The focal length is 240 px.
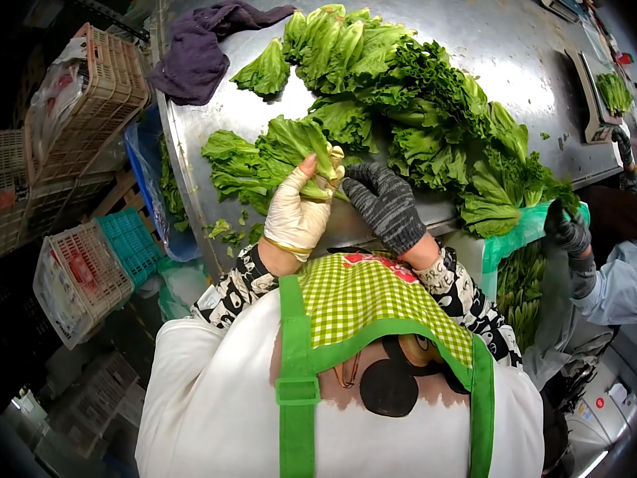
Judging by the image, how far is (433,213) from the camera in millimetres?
430

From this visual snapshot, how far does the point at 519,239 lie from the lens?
1.087ft

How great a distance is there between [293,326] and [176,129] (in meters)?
0.423

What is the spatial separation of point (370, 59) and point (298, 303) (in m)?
0.323

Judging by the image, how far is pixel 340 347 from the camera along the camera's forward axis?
17.4 centimetres

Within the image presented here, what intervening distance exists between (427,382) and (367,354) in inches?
2.37

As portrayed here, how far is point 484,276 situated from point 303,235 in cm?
32.9

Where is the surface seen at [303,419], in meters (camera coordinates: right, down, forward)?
(-0.009, 0.120, 0.130)

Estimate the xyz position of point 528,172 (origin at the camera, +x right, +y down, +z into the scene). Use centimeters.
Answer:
(36.3, -11.6, 29.0)

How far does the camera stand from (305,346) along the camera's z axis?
17.9 centimetres

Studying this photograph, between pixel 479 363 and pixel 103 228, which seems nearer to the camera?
pixel 479 363

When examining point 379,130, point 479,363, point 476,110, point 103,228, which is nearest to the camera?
point 479,363

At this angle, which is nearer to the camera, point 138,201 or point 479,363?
point 479,363

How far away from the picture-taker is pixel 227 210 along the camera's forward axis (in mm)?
421

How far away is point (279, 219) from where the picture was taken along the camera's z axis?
0.915 ft

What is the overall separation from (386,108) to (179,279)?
39.25 inches

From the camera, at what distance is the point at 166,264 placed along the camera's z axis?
3.104 feet

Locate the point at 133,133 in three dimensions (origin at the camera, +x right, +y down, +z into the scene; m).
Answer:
(-0.725, -0.422, 0.686)

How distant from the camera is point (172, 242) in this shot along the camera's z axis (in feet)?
2.744

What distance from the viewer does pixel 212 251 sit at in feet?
1.445

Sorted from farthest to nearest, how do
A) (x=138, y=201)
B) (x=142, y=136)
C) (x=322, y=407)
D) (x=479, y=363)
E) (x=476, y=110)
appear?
(x=138, y=201) > (x=142, y=136) > (x=476, y=110) > (x=479, y=363) > (x=322, y=407)

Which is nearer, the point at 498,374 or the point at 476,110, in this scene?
the point at 498,374

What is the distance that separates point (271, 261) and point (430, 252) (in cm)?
19.7
